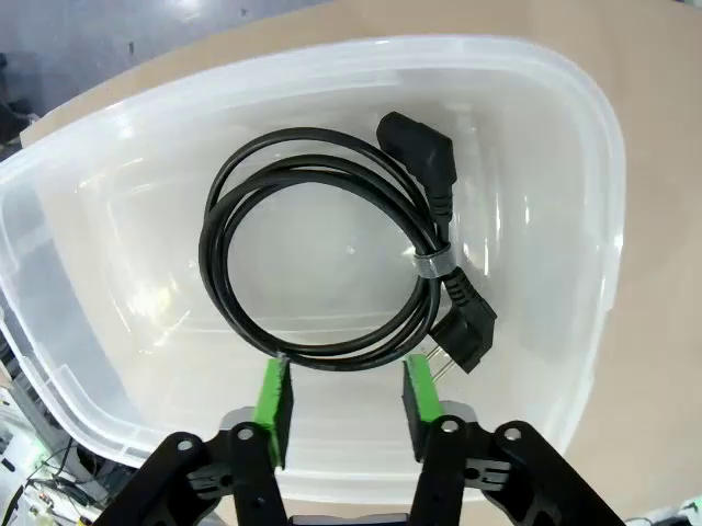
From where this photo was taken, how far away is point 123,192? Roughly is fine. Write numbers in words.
twenty-five centimetres

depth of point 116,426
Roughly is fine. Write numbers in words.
twenty-four centimetres

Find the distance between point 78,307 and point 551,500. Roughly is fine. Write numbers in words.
thirty-one centimetres

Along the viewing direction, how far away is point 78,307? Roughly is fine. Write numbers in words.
twenty-five centimetres

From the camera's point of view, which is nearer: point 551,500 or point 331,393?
point 551,500

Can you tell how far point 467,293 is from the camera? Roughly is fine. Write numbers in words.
twenty-two centimetres

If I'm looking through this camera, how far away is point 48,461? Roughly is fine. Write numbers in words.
ninety-one centimetres

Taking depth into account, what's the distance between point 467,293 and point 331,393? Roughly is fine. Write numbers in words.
eleven centimetres

